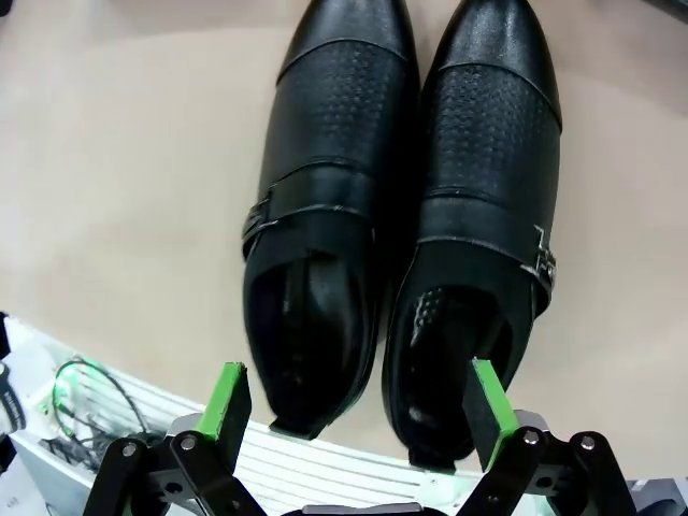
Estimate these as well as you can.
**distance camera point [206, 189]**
That's 0.257m.

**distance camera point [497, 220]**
That's 0.148m.

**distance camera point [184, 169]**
That's 0.256m.

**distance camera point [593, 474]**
That's 0.081m.

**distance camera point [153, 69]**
That's 0.240m.

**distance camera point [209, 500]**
That's 0.074m.

